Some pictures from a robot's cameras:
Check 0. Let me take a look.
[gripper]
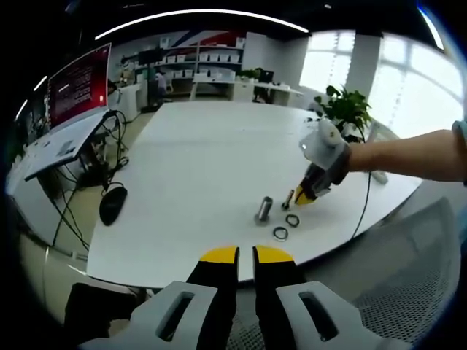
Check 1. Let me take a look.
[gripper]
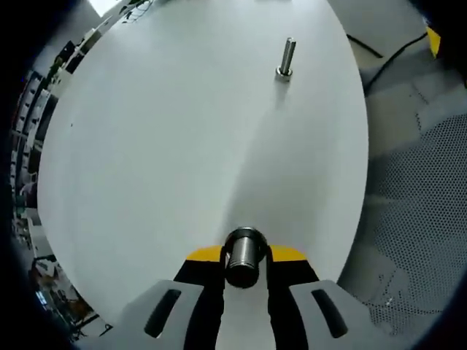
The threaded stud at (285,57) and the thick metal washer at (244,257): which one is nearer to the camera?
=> The thick metal washer.
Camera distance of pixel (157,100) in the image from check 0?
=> 3.3 m.
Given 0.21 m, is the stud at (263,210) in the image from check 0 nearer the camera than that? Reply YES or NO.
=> NO.
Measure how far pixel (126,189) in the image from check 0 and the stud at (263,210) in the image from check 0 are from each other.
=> 0.4 m.
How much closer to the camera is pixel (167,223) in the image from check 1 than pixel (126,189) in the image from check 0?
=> 0.2 m.
